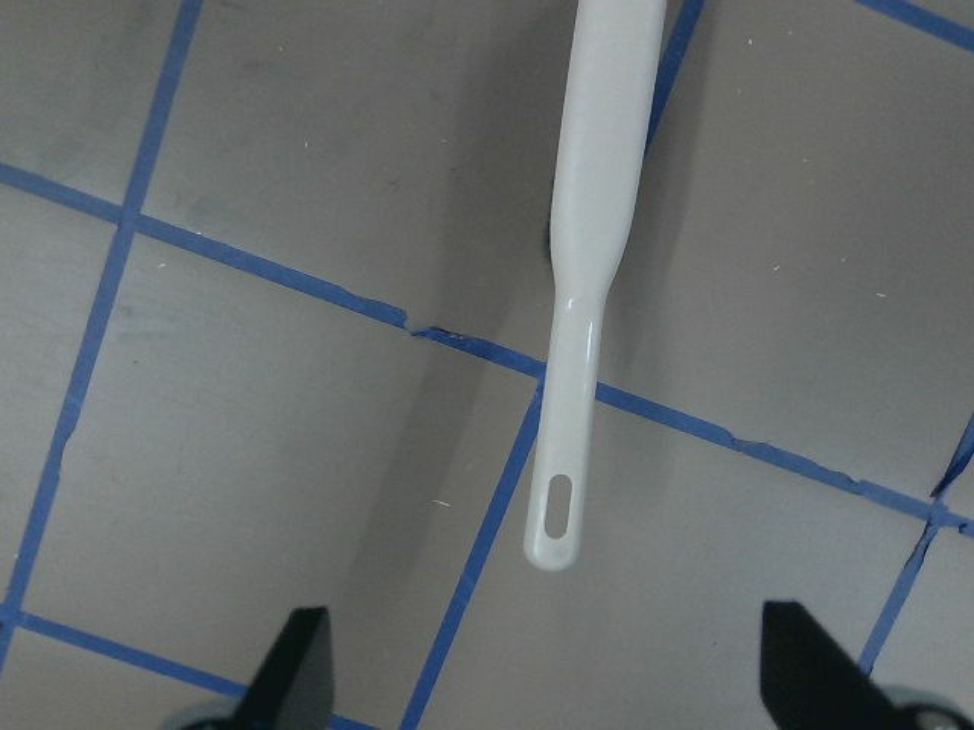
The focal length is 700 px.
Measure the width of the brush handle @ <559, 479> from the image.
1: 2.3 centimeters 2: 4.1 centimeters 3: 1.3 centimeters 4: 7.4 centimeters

1

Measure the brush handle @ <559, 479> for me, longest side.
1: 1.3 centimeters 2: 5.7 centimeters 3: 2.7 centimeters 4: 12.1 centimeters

4

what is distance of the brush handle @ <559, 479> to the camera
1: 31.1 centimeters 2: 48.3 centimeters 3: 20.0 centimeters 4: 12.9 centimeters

1

